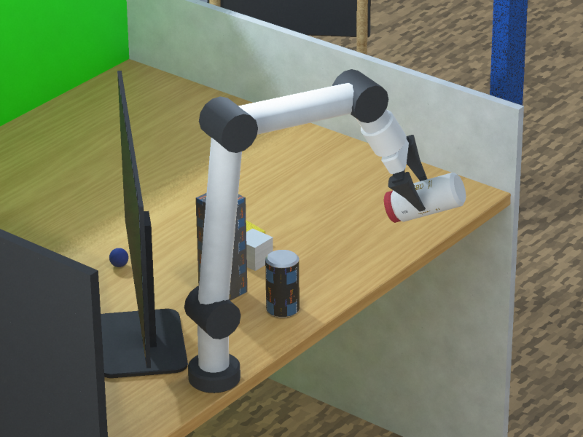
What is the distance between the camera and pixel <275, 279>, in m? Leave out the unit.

4.38

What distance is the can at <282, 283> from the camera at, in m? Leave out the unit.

4.39

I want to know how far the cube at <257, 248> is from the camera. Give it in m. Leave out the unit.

4.57

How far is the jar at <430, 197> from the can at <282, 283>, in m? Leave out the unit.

0.34

